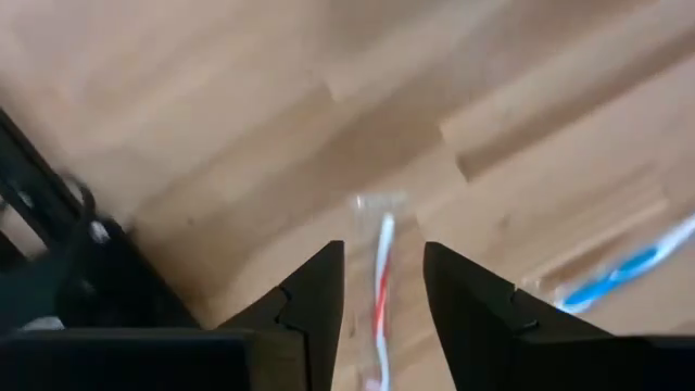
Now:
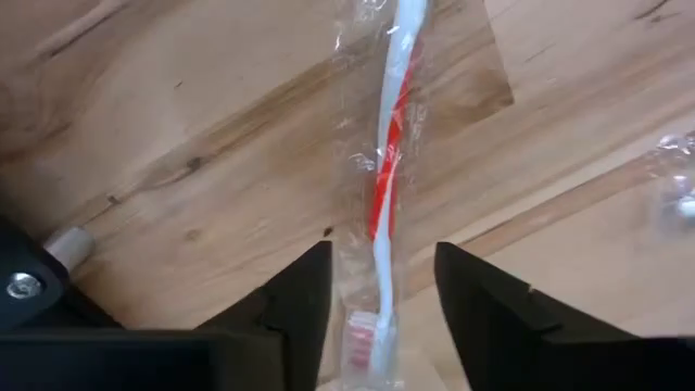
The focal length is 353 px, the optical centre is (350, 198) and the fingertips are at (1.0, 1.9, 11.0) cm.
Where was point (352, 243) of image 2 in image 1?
[364, 339]
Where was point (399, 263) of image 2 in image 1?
[391, 352]
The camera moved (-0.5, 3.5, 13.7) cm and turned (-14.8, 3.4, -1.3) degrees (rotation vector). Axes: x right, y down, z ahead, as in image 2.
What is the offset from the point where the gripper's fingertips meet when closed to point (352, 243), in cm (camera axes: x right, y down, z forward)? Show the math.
Match in image 1: (364, 339)
Lens distortion: too large to triangulate
Depth by eye ~ 14.2 cm
Right of the camera = (x - centre x) * depth / focal length = (352 - 350) * 14.2 / 353 = 0.1 cm
Down from the camera = (y - centre y) * depth / focal length = (243 - 198) * 14.2 / 353 = 1.8 cm
From the fingertips = (right, down, depth) - fingertips = (0.1, 1.8, 14.2) - (1.0, 1.9, 11.0) = (-0.9, -0.1, 3.2) cm
Would closing now pinch that exact spot? no
